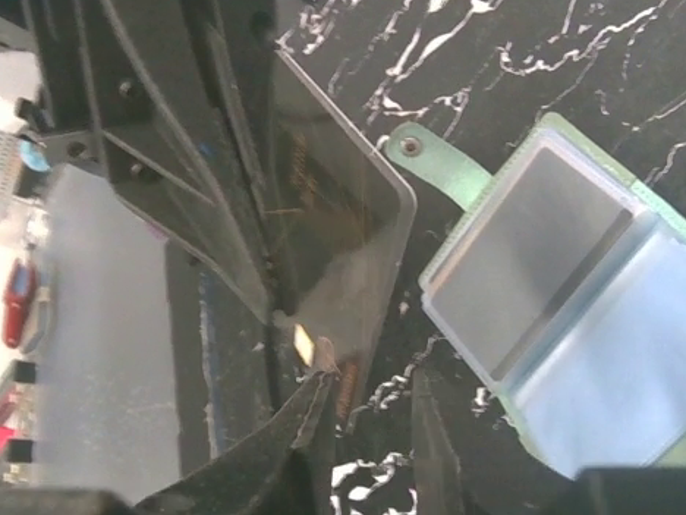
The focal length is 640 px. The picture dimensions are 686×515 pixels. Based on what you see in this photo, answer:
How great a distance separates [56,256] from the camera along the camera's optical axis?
894 mm

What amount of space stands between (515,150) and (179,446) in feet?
1.124

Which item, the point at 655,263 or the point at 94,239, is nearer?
the point at 655,263

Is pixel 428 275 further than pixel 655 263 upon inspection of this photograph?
Yes

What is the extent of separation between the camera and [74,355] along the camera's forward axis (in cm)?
74.2

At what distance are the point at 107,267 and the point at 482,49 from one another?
52.2 centimetres

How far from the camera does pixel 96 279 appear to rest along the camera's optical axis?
0.737 meters

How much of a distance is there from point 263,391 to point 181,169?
0.258 meters

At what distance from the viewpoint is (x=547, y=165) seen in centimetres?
25.8

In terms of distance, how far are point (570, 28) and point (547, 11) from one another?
0.063 ft

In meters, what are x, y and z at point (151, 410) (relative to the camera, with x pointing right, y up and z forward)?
(-0.162, -0.130, 0.542)

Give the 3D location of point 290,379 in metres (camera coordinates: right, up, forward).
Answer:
(-0.032, -0.077, 0.400)

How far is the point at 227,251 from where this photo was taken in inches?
7.41

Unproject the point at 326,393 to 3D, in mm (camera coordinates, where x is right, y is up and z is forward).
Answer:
(-3, -28, 129)

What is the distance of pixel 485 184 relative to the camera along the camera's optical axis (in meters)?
0.299

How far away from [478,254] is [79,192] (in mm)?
729

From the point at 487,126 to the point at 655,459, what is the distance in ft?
0.588

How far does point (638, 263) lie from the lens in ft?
0.733

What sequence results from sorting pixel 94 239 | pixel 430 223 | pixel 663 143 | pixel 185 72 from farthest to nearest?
1. pixel 94 239
2. pixel 430 223
3. pixel 663 143
4. pixel 185 72

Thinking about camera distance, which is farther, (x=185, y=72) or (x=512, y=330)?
(x=512, y=330)

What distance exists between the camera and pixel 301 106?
18.7 cm

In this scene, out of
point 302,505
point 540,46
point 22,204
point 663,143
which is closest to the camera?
point 302,505

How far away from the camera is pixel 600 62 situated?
272 mm
